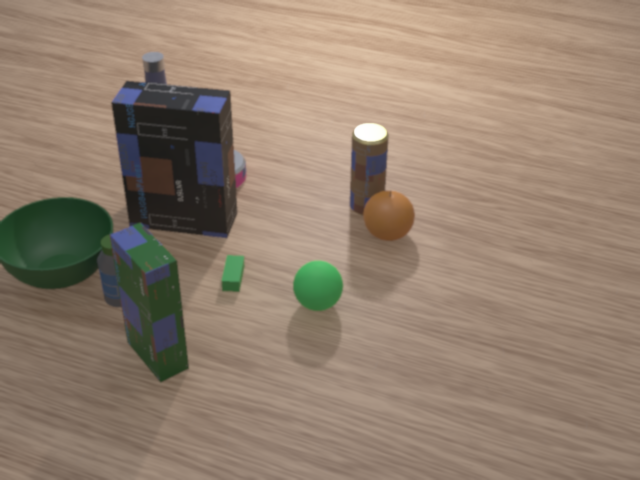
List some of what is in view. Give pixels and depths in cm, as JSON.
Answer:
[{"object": "box", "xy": [150, 301], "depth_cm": 107.4}]

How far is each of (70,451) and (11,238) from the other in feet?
1.214

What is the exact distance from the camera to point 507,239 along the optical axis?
138.4cm

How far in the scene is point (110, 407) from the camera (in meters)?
1.125

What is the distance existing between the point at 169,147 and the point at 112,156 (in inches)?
11.16

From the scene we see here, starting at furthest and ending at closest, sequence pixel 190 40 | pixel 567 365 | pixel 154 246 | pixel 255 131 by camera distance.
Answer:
pixel 190 40 → pixel 255 131 → pixel 567 365 → pixel 154 246

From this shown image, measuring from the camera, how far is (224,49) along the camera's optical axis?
1.845 meters

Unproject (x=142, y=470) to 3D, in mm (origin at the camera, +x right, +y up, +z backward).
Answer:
(-197, -256, -1053)

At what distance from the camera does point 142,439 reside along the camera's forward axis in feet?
3.568

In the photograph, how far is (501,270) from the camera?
1.328m

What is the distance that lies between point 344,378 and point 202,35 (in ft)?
3.170

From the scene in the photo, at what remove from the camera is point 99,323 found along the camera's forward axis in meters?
1.238

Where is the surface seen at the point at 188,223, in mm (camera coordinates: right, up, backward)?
(-191, 24, -1375)

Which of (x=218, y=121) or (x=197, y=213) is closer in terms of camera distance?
(x=218, y=121)

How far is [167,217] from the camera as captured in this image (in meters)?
1.374

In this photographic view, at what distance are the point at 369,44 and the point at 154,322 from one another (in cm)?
95.4

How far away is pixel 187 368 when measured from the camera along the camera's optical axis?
1.172 metres

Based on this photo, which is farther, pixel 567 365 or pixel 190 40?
pixel 190 40
